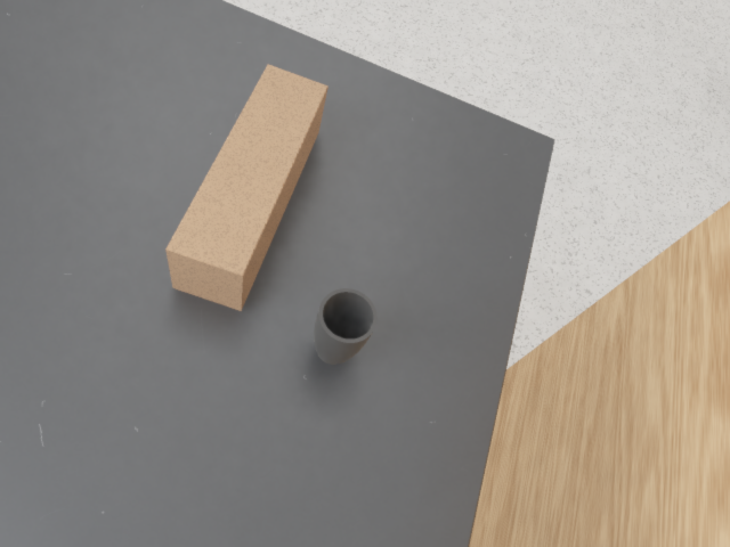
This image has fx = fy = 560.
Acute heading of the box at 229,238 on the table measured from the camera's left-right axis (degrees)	75°
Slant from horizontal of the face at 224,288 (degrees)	90°
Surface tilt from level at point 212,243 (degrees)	0°
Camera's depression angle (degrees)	59°
